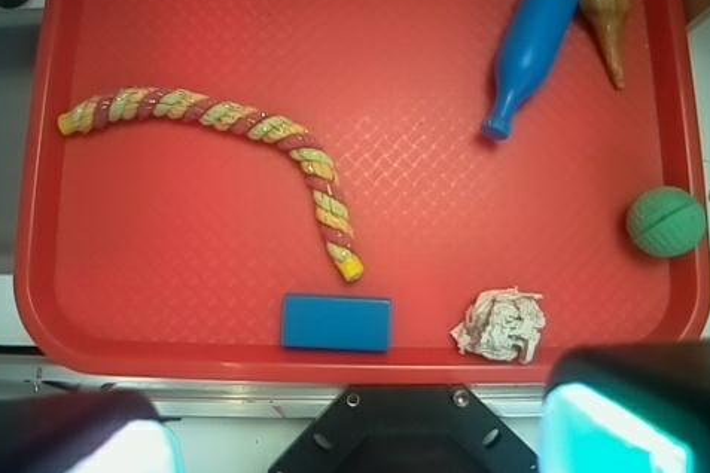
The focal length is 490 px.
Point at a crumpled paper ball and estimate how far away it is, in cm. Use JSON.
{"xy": [502, 325], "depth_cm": 26.4}
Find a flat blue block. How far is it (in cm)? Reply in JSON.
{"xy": [338, 322], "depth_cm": 27.9}
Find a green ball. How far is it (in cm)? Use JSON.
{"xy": [666, 220], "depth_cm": 26.7}
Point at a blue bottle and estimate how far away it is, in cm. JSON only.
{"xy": [532, 51], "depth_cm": 28.6}
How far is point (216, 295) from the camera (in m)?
0.29
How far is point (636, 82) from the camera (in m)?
0.31
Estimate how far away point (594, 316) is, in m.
0.29
